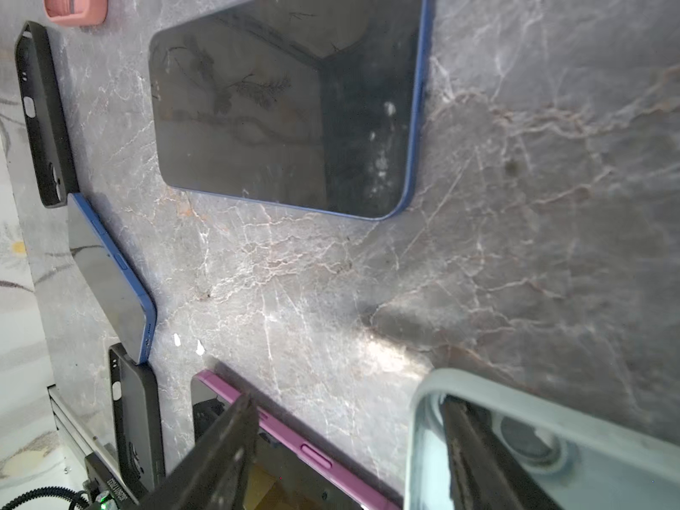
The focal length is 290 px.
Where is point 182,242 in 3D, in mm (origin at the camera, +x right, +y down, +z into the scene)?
(-98, -8, 183)

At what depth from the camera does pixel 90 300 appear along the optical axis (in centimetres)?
31.6

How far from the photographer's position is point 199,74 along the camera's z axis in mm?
130

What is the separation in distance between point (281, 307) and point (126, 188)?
0.17 m

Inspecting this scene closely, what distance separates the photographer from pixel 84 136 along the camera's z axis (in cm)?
24.6

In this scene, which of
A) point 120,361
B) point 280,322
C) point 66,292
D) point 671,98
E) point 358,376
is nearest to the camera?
point 671,98

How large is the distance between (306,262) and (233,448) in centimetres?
6.6

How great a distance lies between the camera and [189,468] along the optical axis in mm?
66

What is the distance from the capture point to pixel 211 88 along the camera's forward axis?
0.13 m

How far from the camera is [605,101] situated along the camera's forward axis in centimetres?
6.3

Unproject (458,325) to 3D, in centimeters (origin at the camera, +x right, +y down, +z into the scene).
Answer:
(3.8, 2.1, 9.3)

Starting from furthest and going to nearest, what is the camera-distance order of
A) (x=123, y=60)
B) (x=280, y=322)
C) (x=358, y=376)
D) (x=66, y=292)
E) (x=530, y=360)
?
(x=66, y=292) > (x=123, y=60) > (x=280, y=322) > (x=358, y=376) > (x=530, y=360)

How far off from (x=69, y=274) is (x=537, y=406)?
18.03 inches

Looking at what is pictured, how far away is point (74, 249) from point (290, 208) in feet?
0.93

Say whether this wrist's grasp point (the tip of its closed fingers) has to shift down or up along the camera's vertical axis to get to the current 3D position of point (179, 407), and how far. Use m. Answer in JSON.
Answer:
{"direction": "down", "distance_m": 0.063}

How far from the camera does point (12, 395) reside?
1.658 ft

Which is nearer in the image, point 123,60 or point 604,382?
point 604,382

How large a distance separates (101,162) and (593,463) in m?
0.33

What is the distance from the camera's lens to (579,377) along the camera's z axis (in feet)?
0.25

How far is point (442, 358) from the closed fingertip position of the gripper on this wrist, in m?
0.04

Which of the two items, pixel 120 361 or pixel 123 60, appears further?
pixel 120 361

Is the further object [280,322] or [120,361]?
[120,361]

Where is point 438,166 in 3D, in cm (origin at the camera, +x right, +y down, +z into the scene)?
(3.0, -2.6, 8.7)

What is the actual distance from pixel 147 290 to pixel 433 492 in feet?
0.73

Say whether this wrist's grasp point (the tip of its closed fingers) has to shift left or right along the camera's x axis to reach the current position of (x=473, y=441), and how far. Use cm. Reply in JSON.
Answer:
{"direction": "right", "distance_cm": 3.2}

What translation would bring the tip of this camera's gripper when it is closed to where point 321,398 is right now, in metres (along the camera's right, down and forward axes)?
(-0.010, 0.014, 0.039)

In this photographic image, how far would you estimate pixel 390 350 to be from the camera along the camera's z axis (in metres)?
0.11
